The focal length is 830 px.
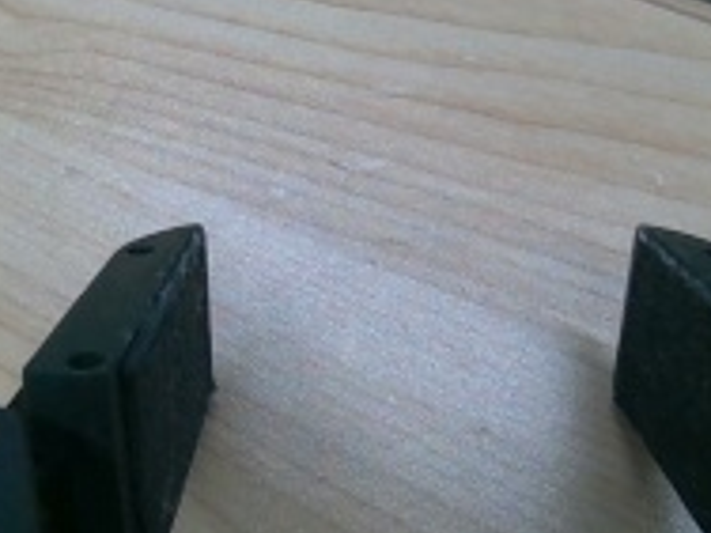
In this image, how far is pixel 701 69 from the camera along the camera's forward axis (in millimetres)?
134

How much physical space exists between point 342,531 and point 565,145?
6.7 cm

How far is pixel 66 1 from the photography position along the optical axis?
14.2cm

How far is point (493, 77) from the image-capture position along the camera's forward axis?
0.437ft

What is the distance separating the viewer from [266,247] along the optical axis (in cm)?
11.8

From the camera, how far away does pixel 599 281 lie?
11.5 cm

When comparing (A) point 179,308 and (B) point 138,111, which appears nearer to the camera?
(A) point 179,308

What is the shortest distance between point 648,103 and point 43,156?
0.095 metres

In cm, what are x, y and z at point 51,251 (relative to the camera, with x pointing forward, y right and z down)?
(11.7, -4.3, -0.2)

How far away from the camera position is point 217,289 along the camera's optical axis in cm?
11.4

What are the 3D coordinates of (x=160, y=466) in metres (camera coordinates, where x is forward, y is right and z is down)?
(0.073, -0.017, 0.018)

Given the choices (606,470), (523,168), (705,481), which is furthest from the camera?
(523,168)

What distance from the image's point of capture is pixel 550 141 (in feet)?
0.416

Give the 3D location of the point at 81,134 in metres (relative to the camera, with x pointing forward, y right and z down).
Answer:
(0.127, -0.043, -0.021)

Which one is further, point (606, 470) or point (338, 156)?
point (338, 156)

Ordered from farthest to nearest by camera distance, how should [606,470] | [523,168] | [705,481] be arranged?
[523,168] > [606,470] > [705,481]

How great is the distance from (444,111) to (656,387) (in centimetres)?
6.0

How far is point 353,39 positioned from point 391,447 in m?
0.070

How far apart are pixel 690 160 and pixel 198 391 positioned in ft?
0.267

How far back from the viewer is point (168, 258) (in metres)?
0.084

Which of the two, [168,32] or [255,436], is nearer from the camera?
[255,436]

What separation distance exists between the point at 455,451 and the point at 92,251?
0.189 ft

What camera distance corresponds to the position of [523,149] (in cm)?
12.6
